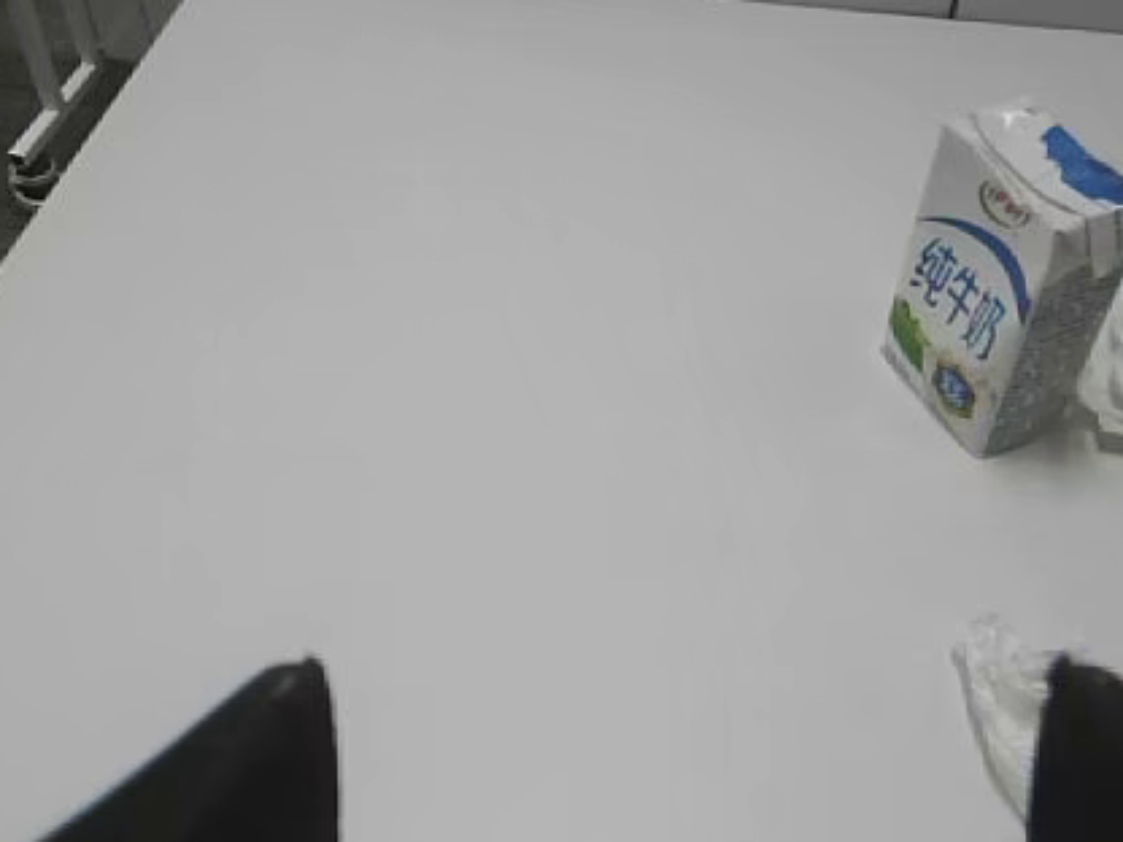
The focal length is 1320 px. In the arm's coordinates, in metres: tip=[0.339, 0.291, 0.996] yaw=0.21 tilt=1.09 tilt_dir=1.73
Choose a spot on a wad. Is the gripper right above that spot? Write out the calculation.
Wad: pixel (1000, 694)
Spot straight below the gripper: below the image
Offset right in the image ≈ 0.128 m
Offset up in the image ≈ 0.155 m
Image right, in the arm's axes = (cos(yaw), sin(yaw)) = (cos(0.21), sin(0.21)) = (0.978, 0.208)
Image up, in the arm's axes = (-sin(yaw), cos(yaw)) = (-0.208, 0.978)
Move = offset right × image right + offset up × image up = 0.128 × (0.978, 0.208) + 0.155 × (-0.208, 0.978) = (0.093, 0.178) m
Goal = tip + move = (0.339, 0.291) + (0.093, 0.178) = (0.432, 0.469) m
Length of the move = √(0.093² + 0.178²) = 0.201 m
Lined up (within 0.02 m)? 0.201 ≥ 0.02, so no
